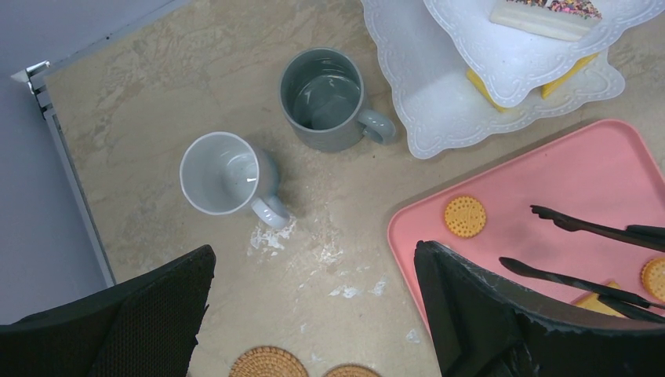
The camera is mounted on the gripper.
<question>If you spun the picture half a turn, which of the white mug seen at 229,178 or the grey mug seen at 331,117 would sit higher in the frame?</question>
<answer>the white mug</answer>
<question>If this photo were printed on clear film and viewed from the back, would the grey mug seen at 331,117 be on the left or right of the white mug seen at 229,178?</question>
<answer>left</answer>
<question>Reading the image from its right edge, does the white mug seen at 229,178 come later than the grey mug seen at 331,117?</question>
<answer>yes</answer>
